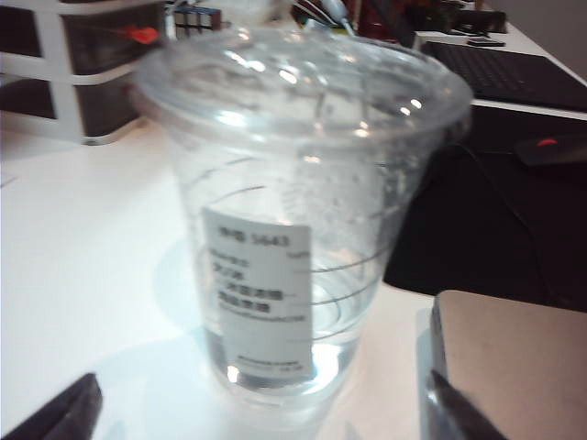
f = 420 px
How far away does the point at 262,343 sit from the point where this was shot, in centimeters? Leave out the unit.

13.6

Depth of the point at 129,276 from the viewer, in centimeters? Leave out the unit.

22.1

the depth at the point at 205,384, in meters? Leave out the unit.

0.171

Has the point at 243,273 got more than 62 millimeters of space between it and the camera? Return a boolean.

True

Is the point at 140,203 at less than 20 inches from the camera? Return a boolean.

True

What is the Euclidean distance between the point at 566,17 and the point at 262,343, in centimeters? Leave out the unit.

213.1

